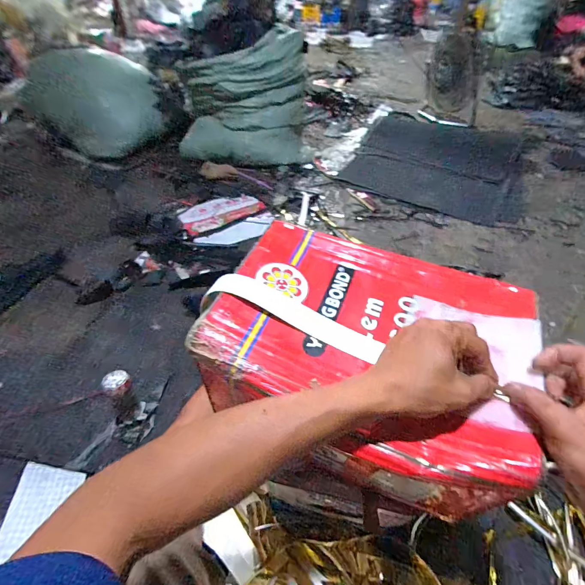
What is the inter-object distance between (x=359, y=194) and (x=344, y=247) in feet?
3.69

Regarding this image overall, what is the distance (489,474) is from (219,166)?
158.5 centimetres

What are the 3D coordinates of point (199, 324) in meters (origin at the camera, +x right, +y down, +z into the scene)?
(-0.099, 0.034, 0.355)

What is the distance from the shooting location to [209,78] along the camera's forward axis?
4.861ft

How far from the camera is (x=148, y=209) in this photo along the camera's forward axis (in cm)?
141.9

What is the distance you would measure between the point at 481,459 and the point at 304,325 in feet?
0.69

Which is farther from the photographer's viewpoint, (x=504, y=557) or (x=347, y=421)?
(x=504, y=557)

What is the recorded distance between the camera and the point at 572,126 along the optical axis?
6.248 feet

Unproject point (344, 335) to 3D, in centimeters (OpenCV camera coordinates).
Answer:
(6.0, 5.0, 38.8)

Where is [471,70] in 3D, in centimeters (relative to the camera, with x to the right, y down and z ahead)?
(101.1, -125.3, 189.8)

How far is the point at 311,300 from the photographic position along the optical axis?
0.41m

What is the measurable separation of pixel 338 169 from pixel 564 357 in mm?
1505

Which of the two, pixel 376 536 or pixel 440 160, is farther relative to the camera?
pixel 440 160

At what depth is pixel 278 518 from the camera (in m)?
0.61

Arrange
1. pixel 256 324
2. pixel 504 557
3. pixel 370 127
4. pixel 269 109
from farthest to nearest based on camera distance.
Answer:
pixel 370 127, pixel 269 109, pixel 504 557, pixel 256 324

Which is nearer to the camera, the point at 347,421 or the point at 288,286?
the point at 347,421

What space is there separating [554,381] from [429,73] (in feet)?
7.64

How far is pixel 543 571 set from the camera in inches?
22.55

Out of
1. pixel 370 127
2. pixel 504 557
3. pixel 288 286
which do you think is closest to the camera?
pixel 288 286

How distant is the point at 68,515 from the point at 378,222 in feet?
4.28

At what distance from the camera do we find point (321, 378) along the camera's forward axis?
0.35 metres

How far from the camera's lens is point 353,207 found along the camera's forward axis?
138.8 centimetres

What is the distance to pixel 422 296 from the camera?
1.384 ft
